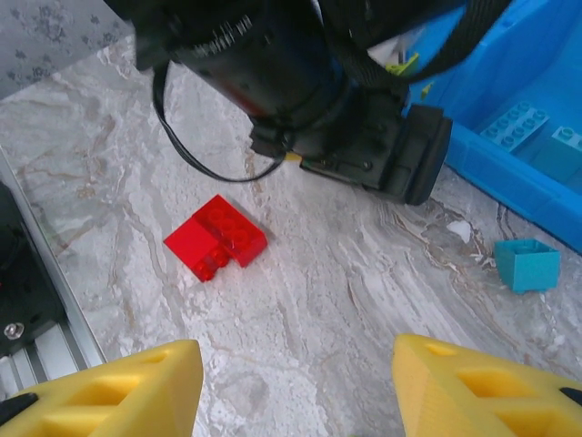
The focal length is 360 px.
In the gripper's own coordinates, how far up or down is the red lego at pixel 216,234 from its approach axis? 6.8cm down
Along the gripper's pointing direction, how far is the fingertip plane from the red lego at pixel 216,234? ~19.7cm
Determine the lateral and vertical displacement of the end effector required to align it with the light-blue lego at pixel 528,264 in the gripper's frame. 17.2cm right, then 6.7cm down
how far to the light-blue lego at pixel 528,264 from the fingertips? ~23.6cm
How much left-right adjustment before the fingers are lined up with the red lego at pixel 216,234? 6.4cm left
